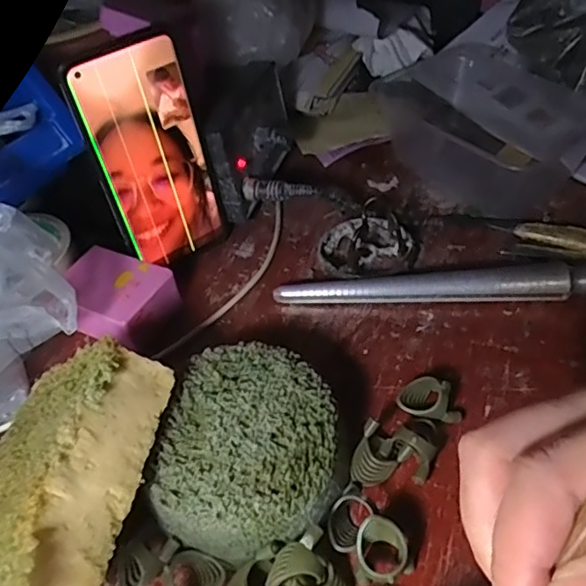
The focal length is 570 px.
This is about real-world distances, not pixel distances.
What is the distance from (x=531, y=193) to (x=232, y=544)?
337mm

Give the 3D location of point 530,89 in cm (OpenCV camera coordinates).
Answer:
(20.6, -17.7, 49.5)

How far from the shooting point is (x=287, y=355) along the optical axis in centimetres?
30.7

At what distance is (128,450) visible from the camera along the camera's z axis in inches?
10.19

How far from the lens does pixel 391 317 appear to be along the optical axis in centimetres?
37.9

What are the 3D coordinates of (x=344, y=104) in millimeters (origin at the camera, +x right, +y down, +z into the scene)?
(50, -184, 558)

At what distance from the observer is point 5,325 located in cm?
29.5

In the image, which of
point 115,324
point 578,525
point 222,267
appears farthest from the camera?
point 222,267

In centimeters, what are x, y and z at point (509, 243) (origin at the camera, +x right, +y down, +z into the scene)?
(15.6, -3.6, 41.1)

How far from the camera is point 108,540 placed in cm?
23.7

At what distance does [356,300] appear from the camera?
0.382 meters

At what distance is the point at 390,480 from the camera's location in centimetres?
29.8

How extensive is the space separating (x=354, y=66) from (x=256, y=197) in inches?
8.87

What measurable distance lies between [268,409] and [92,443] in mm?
84

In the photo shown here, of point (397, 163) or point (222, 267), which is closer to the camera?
point (222, 267)

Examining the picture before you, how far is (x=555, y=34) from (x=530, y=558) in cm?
45.6

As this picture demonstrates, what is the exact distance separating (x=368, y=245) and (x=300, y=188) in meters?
0.066

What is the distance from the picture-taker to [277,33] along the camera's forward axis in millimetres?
443

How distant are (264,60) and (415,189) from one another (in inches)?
6.24

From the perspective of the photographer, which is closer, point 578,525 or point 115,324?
point 578,525

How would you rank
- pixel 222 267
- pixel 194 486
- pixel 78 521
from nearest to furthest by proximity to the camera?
pixel 78 521
pixel 194 486
pixel 222 267

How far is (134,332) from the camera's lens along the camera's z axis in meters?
0.361
